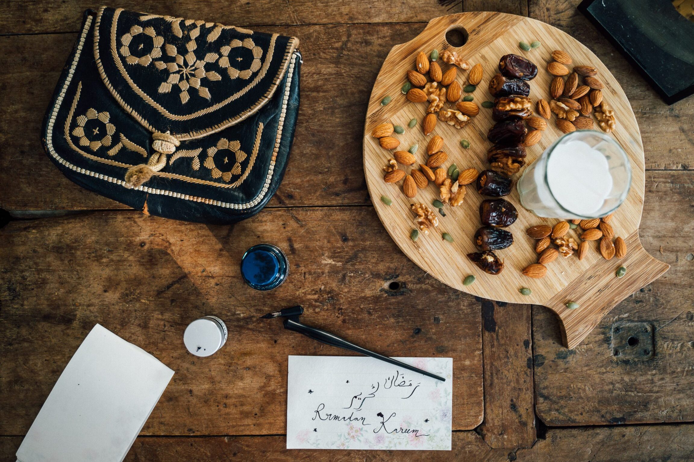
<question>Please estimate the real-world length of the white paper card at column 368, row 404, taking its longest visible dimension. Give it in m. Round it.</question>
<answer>I'd say 0.16 meters.</answer>
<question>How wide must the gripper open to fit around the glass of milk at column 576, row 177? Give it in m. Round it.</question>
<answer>0.07 meters or so.</answer>
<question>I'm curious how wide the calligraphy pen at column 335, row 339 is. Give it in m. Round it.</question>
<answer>Close to 0.01 meters.</answer>
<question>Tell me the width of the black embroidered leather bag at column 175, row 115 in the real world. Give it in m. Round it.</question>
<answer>Somewhere near 0.22 meters.</answer>
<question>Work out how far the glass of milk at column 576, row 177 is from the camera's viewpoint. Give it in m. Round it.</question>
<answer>0.40 meters, roughly.</answer>
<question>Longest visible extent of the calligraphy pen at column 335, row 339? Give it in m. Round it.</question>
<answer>close to 0.18 meters</answer>
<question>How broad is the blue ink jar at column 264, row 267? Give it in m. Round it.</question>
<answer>0.05 meters or so.</answer>
